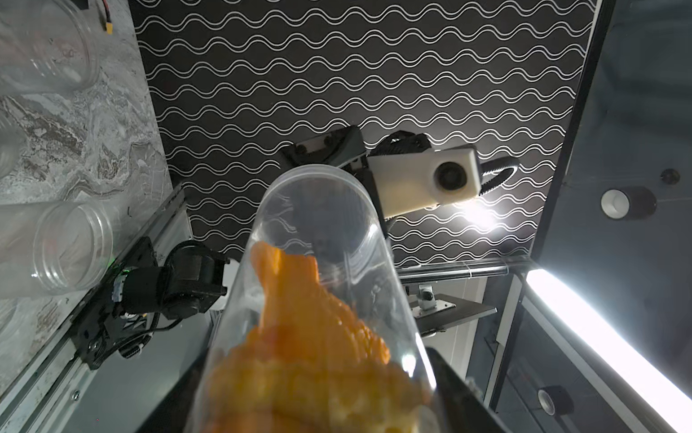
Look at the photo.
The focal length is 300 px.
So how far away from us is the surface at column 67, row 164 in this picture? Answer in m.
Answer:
0.344
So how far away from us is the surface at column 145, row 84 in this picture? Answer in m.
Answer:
0.534
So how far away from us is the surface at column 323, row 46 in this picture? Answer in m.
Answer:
0.607
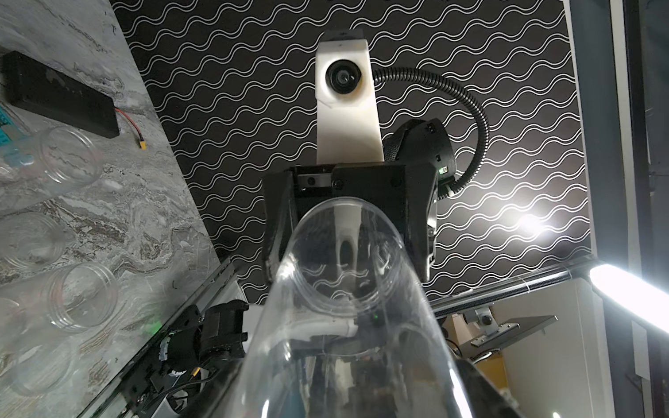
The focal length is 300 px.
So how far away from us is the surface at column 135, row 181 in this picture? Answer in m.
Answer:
0.585
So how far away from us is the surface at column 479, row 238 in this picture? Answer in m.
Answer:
0.757
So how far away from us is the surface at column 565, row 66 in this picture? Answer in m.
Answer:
0.637
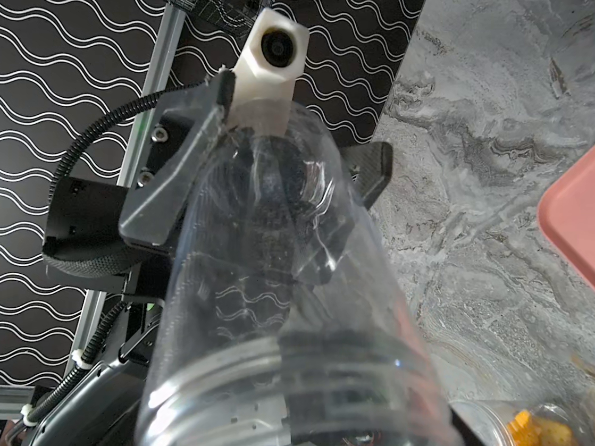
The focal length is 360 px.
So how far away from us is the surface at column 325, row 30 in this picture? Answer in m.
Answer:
0.647
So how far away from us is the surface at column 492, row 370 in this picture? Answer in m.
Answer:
0.396
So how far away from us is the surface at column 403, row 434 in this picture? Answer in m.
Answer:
0.065
